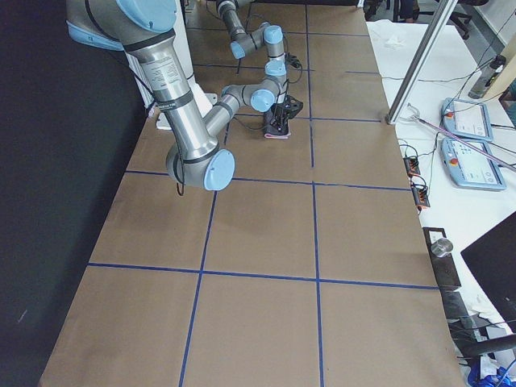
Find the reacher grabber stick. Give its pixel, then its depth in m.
(416, 117), 1.599 m
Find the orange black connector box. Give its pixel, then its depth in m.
(411, 164), 1.377 m
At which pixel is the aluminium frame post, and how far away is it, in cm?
(440, 12), 102.0 cm
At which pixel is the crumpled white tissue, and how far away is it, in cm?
(393, 43), 203.8 cm
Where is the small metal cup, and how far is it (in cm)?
(441, 247), 107.8 cm
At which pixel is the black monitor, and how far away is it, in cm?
(490, 260), 89.0 cm
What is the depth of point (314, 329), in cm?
91.7
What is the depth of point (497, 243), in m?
0.851
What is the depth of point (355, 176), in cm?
126.2
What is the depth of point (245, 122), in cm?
144.5
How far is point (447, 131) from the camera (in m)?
1.536
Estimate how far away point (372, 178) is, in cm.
125.6
